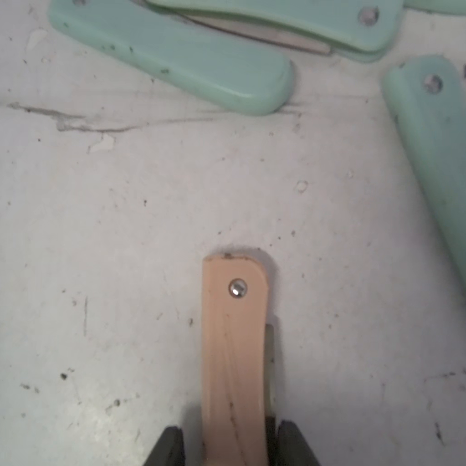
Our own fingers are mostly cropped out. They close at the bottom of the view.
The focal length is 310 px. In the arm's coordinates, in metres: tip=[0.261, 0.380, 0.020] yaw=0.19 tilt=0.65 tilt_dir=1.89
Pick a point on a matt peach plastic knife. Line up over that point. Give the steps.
Matt peach plastic knife: pixel (234, 369)
Going straight down, the gripper lands at: (227, 443)
Offset right in the picture ≈ 0.003 m
Offset up in the picture ≈ 0.022 m
Picture right, in the arm's axes = (cos(yaw), sin(yaw)) = (cos(0.19), sin(0.19)) = (0.982, 0.189)
Picture up, in the arm's axes = (-sin(yaw), cos(yaw)) = (-0.189, 0.982)
Move = offset right × picture right + offset up × picture up = 0.003 × (0.982, 0.189) + 0.022 × (-0.189, 0.982) = (-0.001, 0.022) m
Goal = tip + move = (0.261, 0.380) + (-0.001, 0.022) = (0.260, 0.402) m
Distance to move = √((-0.001)² + 0.022²) = 0.022 m
Lined up already (within 0.02 m)? 0.022 ≥ 0.02, so no
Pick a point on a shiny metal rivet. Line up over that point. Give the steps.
Shiny metal rivet: pixel (238, 289)
Going straight down, the gripper lands at: (227, 443)
Offset right in the picture ≈ 0.004 m
Offset up in the picture ≈ 0.044 m
Picture right, in the arm's axes = (cos(yaw), sin(yaw)) = (cos(0.19), sin(0.19)) = (0.982, 0.189)
Picture up, in the arm's axes = (-sin(yaw), cos(yaw)) = (-0.189, 0.982)
Move = offset right × picture right + offset up × picture up = 0.004 × (0.982, 0.189) + 0.044 × (-0.189, 0.982) = (-0.004, 0.044) m
Goal = tip + move = (0.261, 0.380) + (-0.004, 0.044) = (0.257, 0.424) m
Distance to move = √((-0.004)² + 0.044²) = 0.044 m
Lined up already (within 0.02 m)? 0.044 ≥ 0.02, so no
